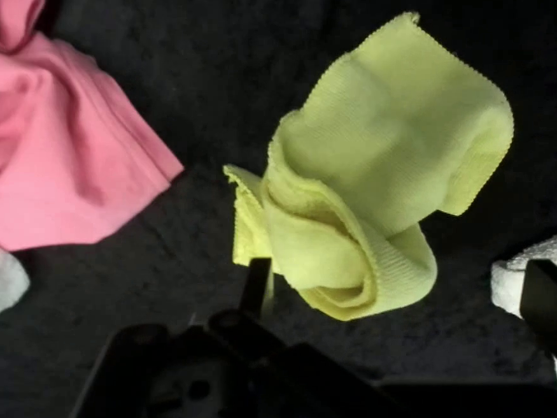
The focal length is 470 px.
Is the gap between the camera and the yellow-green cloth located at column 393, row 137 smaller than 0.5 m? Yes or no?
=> Yes.
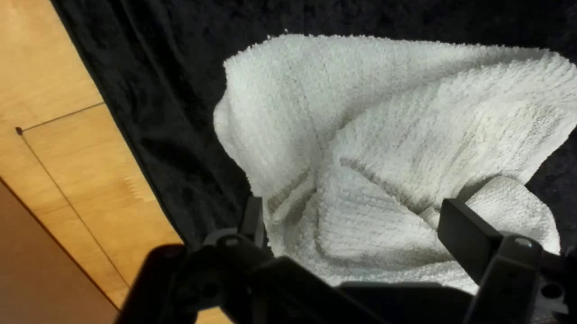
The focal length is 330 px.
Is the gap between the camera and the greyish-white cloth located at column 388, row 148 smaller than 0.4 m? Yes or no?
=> Yes.
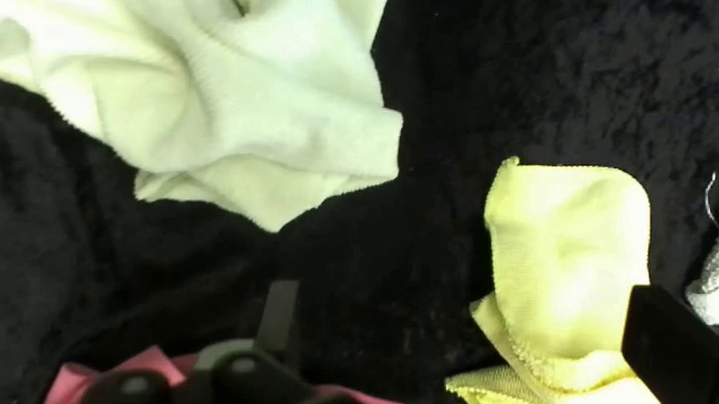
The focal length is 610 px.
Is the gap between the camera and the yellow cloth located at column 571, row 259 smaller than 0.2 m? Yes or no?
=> No.
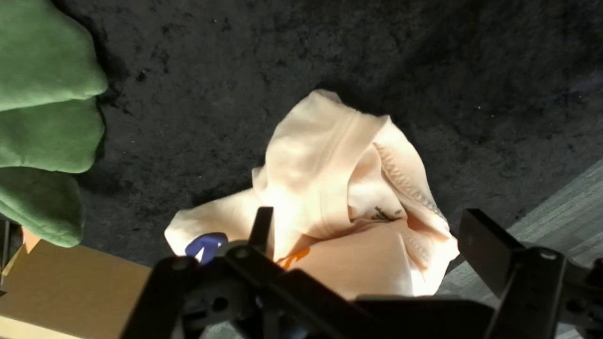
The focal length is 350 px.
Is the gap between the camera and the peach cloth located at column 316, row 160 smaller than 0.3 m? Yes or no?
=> Yes.
